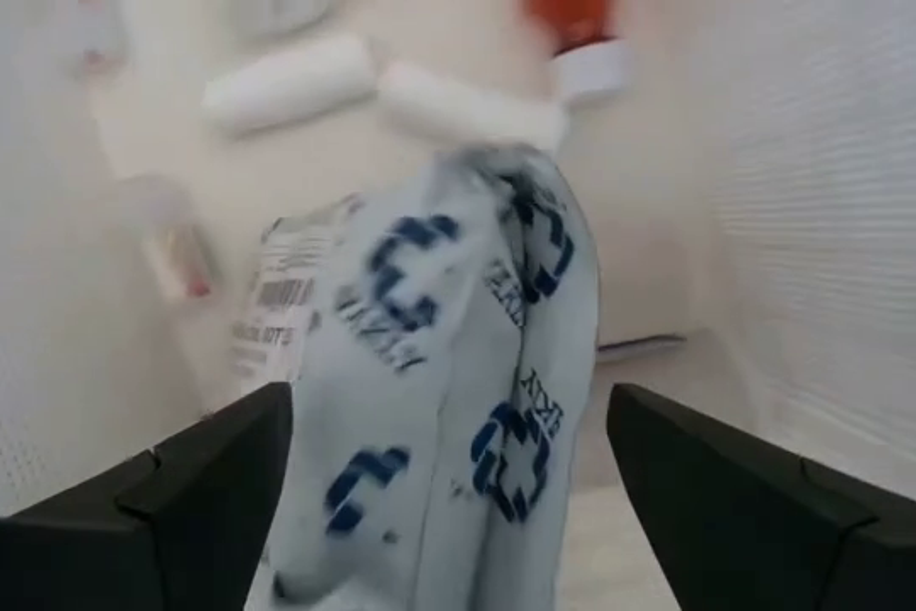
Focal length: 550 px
The white packet near (343, 374) is at a depth of 112 mm.
The vertical component of the white packet near (343, 374)'s offset from the gripper axis, in the wrist image, is 5 mm up.
In this image, the white packet near (343, 374) sits on the gripper's left.
